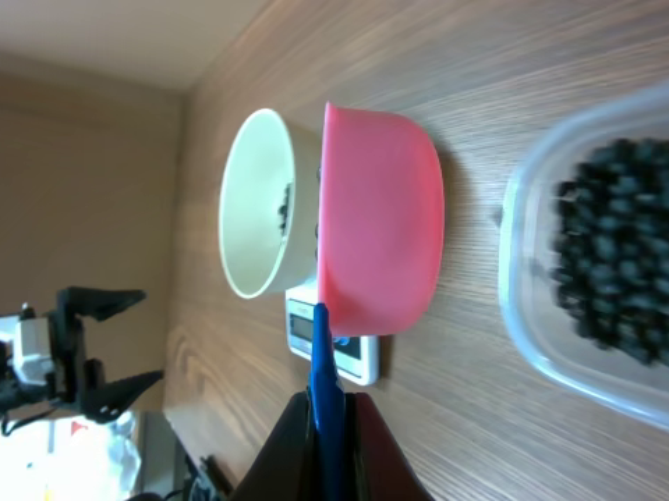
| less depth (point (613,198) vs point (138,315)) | point (613,198) |
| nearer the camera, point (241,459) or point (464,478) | point (464,478) |
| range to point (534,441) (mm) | 272 |
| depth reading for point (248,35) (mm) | 734 |
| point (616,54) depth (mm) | 242 |
